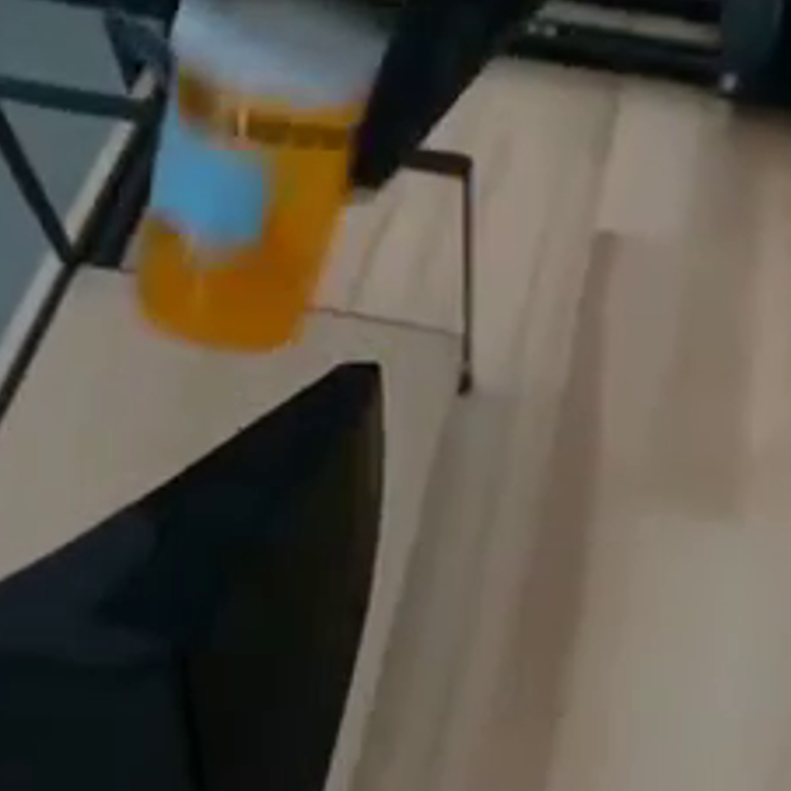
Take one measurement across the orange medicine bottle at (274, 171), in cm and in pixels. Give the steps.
Real size: about 3.9 cm
Opposite edges: (157, 142), (347, 189)
Apparent size = sqrt((347 - 157)^2 + (189 - 142)^2) = 196 px
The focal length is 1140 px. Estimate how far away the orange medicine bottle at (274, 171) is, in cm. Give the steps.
Distance = focal length * real size / apparent size = 1140 * 3.9 / 196 = 22.7 cm
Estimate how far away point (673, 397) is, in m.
0.571
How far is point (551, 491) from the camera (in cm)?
54.2
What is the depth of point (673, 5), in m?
0.706
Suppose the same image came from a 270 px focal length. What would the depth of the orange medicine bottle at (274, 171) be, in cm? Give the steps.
Distance = focal length * real size / apparent size = 270 * 3.9 / 196 = 5.4 cm
